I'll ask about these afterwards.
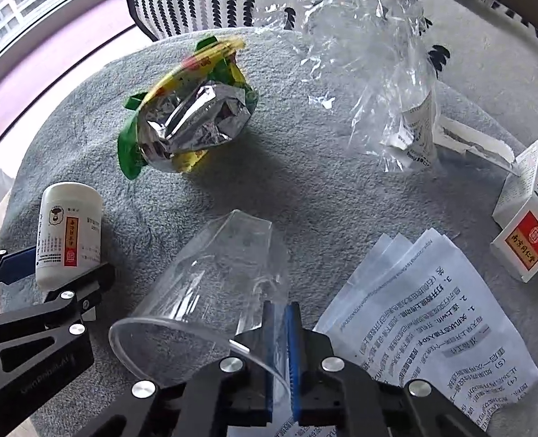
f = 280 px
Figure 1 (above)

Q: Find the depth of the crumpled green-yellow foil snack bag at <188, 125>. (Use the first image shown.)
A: 14.4 cm.
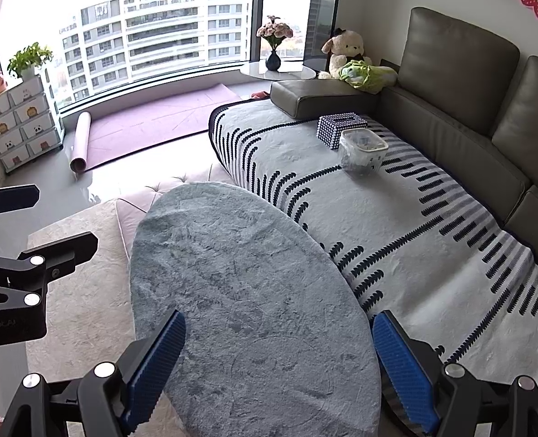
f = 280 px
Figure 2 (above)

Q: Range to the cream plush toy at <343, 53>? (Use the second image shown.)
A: 142.3 cm.
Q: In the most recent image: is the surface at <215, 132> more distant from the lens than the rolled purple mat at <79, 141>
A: No.
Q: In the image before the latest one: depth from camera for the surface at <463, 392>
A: 12.5 cm.
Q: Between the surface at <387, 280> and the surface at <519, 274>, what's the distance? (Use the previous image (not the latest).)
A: 11.8 cm.
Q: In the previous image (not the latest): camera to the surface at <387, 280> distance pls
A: 14.4 cm.
